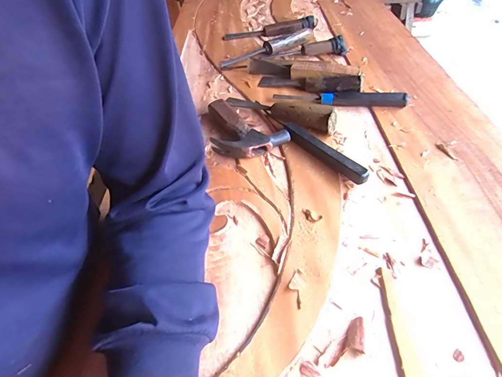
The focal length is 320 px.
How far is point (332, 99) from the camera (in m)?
0.545
